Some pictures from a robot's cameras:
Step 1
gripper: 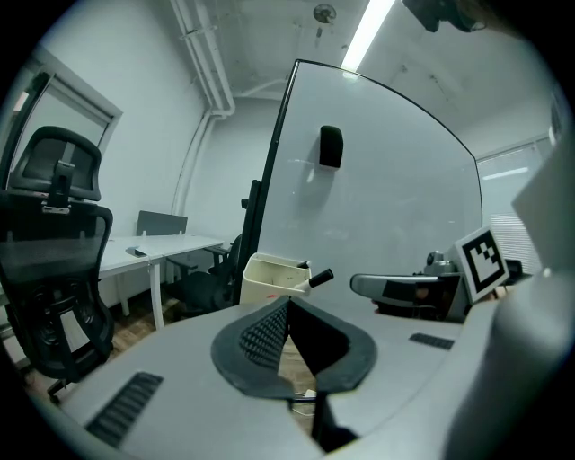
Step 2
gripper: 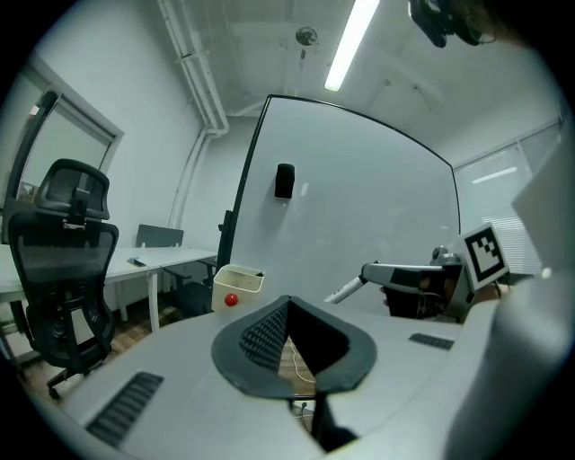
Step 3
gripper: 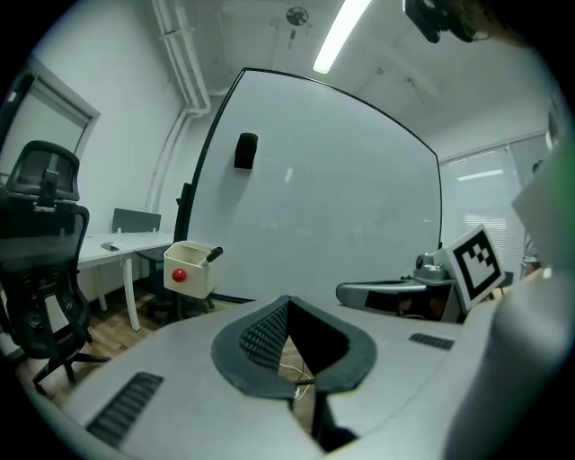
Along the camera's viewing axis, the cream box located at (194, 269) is 258 millimetres out.
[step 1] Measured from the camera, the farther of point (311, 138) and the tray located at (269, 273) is point (311, 138).
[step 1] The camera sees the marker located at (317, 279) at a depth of 205 millimetres.
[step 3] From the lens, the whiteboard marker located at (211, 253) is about 266 millimetres away.
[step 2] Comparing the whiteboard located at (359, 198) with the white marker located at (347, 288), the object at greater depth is the whiteboard.
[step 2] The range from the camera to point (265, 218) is 415 millimetres.
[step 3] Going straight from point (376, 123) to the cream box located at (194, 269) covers 846 millimetres.
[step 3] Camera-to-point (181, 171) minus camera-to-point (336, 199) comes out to 1252 millimetres.
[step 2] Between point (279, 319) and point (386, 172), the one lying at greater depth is point (386, 172).
